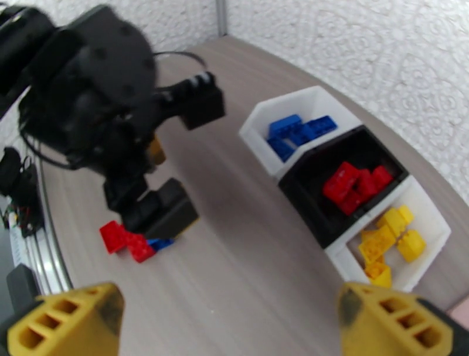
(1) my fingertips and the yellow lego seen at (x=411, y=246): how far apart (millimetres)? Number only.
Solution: 339
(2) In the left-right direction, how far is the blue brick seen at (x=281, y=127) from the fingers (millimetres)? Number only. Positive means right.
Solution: 85
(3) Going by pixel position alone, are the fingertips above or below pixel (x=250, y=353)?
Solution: Above.
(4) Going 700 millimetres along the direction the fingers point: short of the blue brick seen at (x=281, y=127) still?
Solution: No.
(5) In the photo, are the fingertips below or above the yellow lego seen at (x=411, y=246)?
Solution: Below.
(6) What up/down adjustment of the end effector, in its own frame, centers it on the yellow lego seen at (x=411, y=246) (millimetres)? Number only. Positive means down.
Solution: 135
